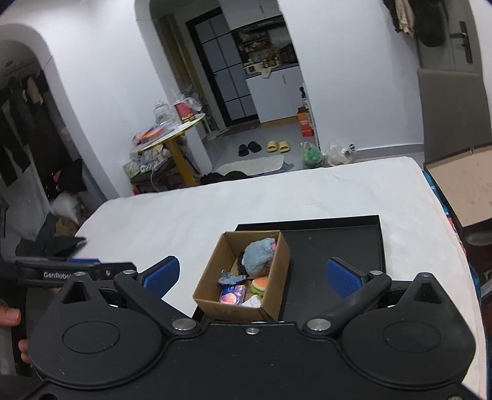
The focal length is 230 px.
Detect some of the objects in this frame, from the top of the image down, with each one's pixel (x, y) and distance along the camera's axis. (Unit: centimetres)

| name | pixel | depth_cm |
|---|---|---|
| clear plastic bottle | [163, 114] | 132.8 |
| orange box | [307, 131] | 204.9 |
| black slipper | [253, 146] | 217.8 |
| yellow slipper | [272, 146] | 204.5 |
| yellow slipper | [284, 147] | 195.9 |
| black slipper | [243, 151] | 221.0 |
| green plastic bag | [312, 157] | 152.0 |
| white floor mat | [253, 167] | 186.4 |
| black tray | [358, 241] | 47.0 |
| brown cardboard box | [229, 245] | 52.8 |
| toy hamburger | [258, 285] | 42.6 |
| purple tissue pack | [235, 294] | 43.2 |

